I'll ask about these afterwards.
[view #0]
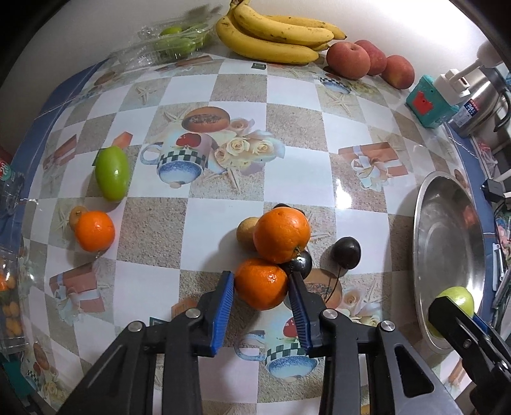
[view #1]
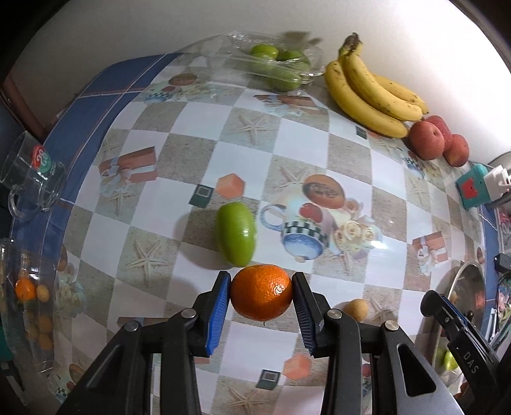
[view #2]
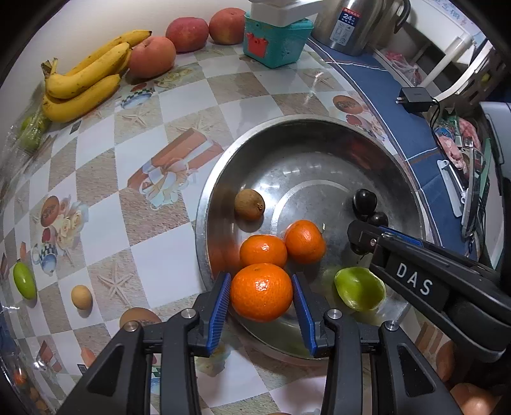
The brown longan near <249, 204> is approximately 2.5 centimetres in width.
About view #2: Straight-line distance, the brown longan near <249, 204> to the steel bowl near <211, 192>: 3.1 centimetres.
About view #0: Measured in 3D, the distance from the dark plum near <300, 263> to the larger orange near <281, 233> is 3.6 centimetres.
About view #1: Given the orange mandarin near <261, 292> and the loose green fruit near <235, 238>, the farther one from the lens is the loose green fruit.
